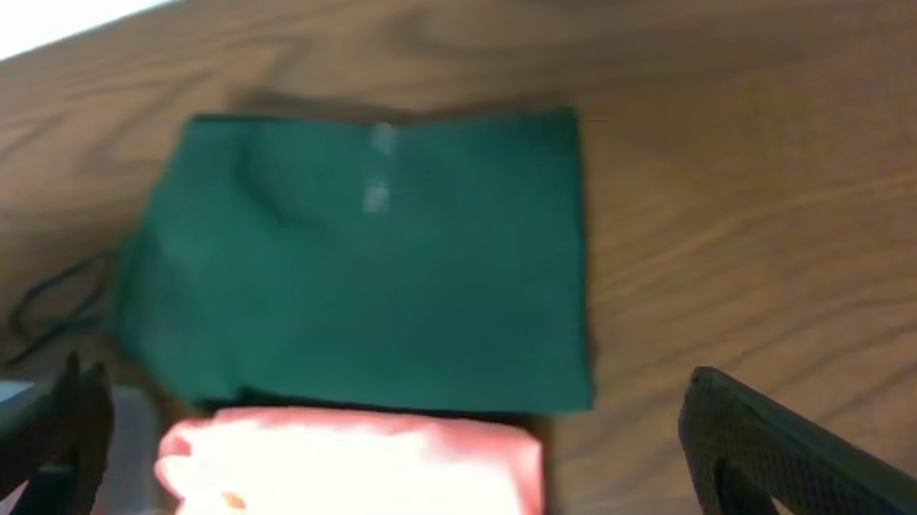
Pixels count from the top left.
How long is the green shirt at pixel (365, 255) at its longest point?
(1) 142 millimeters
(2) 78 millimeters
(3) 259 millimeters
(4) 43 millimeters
3
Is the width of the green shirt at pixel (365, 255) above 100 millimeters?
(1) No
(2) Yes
2
